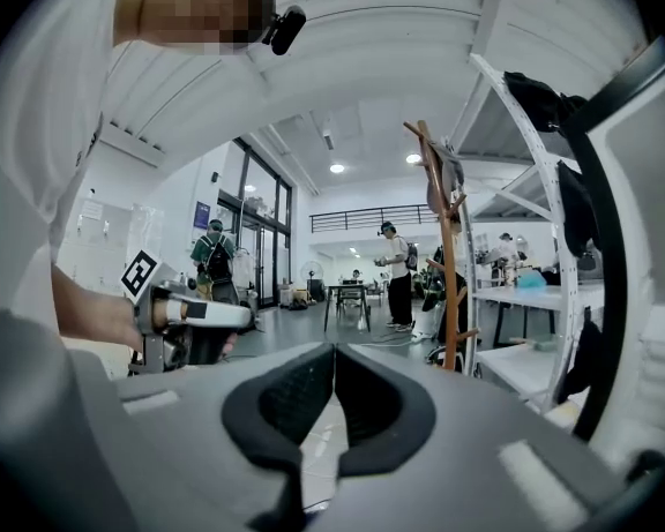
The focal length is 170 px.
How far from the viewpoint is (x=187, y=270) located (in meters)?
2.275

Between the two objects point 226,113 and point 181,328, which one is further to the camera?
point 226,113

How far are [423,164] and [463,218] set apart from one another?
0.482 metres

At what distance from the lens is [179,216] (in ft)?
6.992

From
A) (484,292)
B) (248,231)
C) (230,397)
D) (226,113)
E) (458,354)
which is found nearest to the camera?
(230,397)

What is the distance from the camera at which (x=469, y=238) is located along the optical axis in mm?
798

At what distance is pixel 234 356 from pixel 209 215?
2389 millimetres

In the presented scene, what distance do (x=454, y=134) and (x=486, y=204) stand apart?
0.471 m

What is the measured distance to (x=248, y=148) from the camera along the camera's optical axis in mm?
3780

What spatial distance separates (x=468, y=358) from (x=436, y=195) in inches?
35.44

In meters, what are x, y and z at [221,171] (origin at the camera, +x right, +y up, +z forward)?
(-2.210, 1.850, 2.831)

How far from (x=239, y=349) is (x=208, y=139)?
2.557 meters

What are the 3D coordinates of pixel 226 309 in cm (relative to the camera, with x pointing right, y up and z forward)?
(-12.5, -5.3, 18.6)

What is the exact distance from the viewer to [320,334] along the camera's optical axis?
8.454 ft

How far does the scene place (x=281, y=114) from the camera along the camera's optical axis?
129.7 centimetres

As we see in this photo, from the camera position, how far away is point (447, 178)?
45.6 centimetres

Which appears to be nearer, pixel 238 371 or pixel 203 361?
pixel 238 371

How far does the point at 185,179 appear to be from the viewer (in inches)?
84.73

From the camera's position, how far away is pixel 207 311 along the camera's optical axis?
6.88 inches

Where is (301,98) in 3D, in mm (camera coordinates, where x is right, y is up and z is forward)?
(-278, 1470, 1151)

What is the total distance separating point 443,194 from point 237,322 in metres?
0.631

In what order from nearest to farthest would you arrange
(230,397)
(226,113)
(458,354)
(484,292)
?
(230,397), (484,292), (458,354), (226,113)
